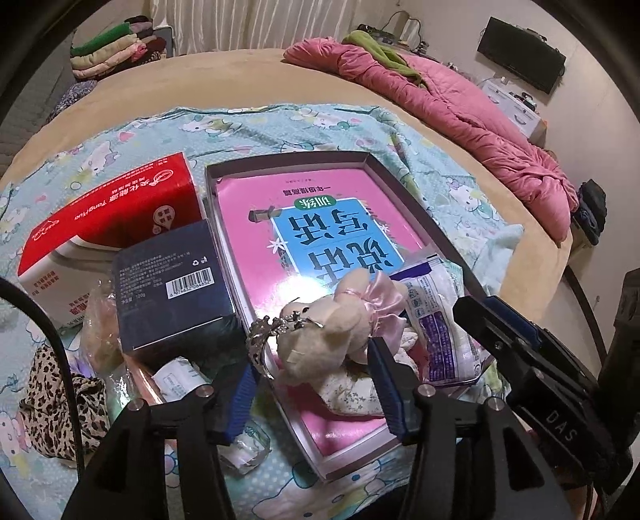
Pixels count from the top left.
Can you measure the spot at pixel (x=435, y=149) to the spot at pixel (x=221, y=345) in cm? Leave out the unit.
53.5
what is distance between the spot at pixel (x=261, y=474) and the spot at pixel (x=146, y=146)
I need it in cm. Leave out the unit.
46.7
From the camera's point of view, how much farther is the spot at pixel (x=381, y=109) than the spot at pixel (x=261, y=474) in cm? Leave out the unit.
35.9
